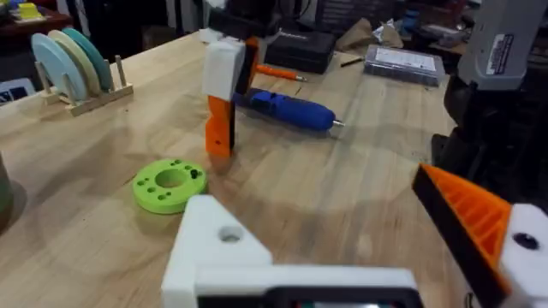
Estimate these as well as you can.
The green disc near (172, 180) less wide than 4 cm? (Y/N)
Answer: N
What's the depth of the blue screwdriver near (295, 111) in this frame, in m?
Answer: Approximately 0.535 m.
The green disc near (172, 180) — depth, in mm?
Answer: 408 mm or so.
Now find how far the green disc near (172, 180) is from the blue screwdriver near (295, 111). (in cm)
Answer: Close to 23.9 cm.
